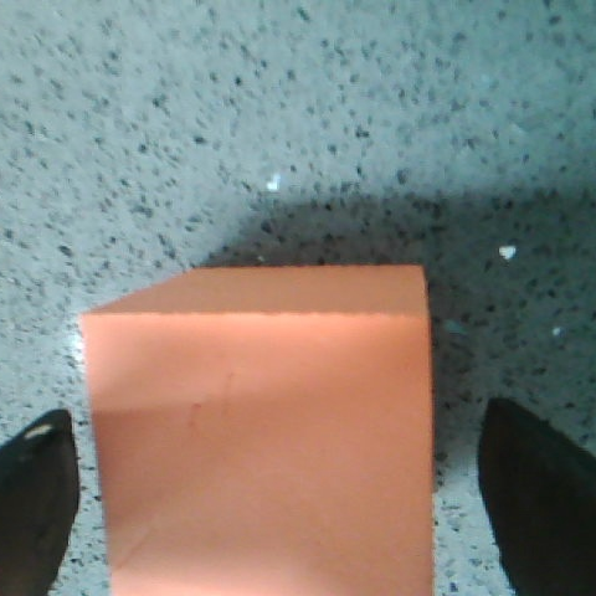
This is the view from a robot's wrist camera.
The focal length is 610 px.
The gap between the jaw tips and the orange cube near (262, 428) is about 17 mm.
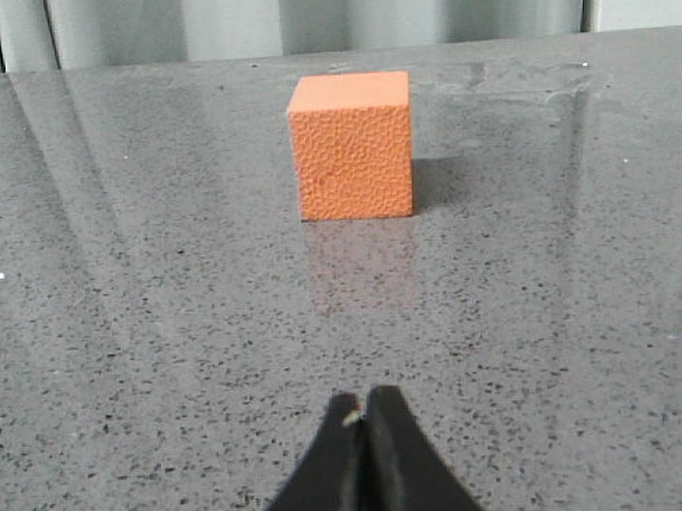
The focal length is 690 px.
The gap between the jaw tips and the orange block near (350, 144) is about 237 mm.
